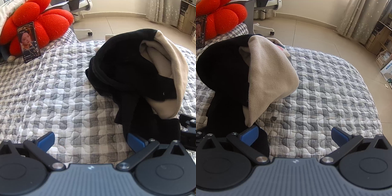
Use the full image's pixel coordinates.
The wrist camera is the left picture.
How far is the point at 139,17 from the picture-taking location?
1696 millimetres

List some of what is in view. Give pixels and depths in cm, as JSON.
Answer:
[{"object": "black garment", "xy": [124, 70], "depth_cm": 16.3}, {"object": "grey checked quilt", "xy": [56, 96], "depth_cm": 25.3}, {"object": "beige fleece garment", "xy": [175, 72], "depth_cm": 13.3}, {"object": "red flower cushion", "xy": [39, 25], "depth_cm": 34.8}, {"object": "phone", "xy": [29, 42], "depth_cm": 33.8}]

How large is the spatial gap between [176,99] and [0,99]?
1.598 ft

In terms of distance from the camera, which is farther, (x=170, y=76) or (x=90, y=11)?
(x=90, y=11)

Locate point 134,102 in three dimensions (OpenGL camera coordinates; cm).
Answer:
(5.5, -0.6, -16.5)

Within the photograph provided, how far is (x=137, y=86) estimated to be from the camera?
0.162 m

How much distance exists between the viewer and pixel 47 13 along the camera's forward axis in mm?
399

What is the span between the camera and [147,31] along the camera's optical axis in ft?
0.455

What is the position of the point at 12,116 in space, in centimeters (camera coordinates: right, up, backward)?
(-23.0, -4.7, -23.9)

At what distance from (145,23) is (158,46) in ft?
6.512

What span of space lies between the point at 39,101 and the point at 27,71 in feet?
0.603

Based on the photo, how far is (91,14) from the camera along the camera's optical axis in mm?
1693

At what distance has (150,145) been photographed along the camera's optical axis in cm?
8.1

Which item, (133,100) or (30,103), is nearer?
(133,100)

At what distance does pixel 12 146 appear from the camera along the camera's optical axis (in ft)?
0.218

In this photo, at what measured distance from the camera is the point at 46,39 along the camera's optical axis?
1.262 ft

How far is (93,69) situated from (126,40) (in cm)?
6.4

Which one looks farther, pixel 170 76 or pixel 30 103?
pixel 30 103
